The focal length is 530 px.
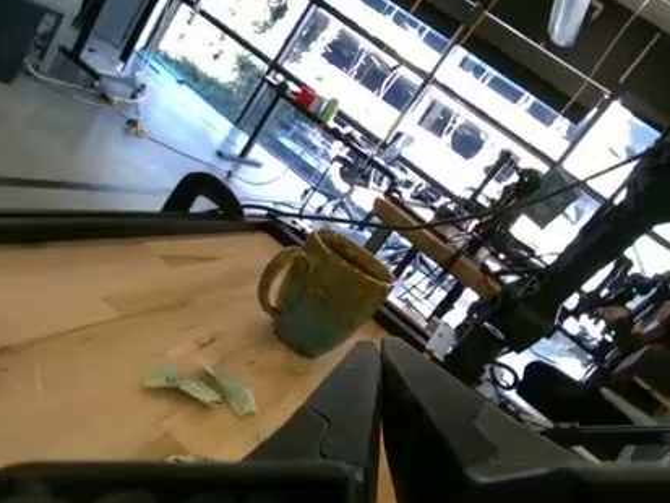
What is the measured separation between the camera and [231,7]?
4.665 meters

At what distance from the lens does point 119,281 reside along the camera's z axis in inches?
17.68

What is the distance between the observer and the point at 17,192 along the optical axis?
232.2 cm

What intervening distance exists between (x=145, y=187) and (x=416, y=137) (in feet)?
7.318

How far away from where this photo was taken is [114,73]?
174.41 inches

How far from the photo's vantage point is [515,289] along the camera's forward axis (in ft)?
2.414

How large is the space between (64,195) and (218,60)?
8.622 feet

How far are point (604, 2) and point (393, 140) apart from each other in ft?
6.412

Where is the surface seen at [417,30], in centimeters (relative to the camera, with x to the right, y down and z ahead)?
(67.3, -180.1, 434.2)

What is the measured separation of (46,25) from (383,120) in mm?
2551

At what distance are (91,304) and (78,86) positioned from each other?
419.4 cm

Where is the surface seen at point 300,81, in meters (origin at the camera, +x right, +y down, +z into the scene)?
(-0.293, -1.448, 4.560)

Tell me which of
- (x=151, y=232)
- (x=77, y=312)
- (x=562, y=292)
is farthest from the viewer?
(x=562, y=292)

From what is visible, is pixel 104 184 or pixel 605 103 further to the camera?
pixel 605 103

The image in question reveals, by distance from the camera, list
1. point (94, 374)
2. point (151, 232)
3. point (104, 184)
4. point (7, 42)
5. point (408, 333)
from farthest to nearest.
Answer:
point (7, 42), point (104, 184), point (408, 333), point (151, 232), point (94, 374)

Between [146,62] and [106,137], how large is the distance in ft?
5.367

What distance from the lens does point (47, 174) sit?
2.650 metres

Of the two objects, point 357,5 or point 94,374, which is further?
point 357,5

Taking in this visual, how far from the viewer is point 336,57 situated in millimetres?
4485

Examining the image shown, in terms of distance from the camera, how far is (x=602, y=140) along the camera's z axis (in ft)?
13.758

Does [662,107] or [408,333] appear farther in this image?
[662,107]

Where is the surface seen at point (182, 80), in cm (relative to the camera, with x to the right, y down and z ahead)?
(-139.5, -155.9, 485.3)

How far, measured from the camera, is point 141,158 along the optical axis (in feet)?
12.051
